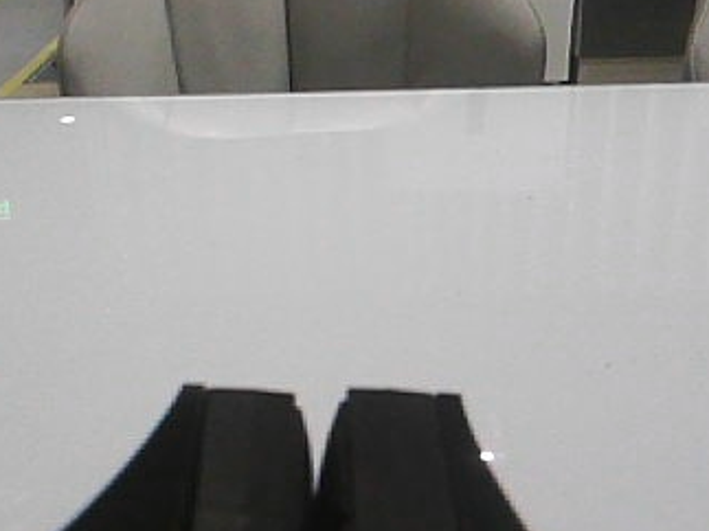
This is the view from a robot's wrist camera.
**Quick one: the point at x=66, y=191 or the point at x=352, y=281, which is farther out from the camera?**
point at x=66, y=191

**How distant is the point at x=97, y=29 from the point at x=352, y=281? Report lengths in inches. Digits only.**
22.0

**Is the point at x=97, y=29 further away from the camera than the point at x=696, y=189? True or false?**
true

**Please give distance of the point at x=666, y=290 from the point at x=66, y=191. Report lengths in inches. Digits only.**
14.9

**Between the point at x=446, y=229 and the point at x=288, y=75, what's the distance? Report lengths in inches. Digits only.**
22.4

**How far off is the point at x=446, y=229 from whoever took this picture? Report lengths in inches. Digits only.**
24.9

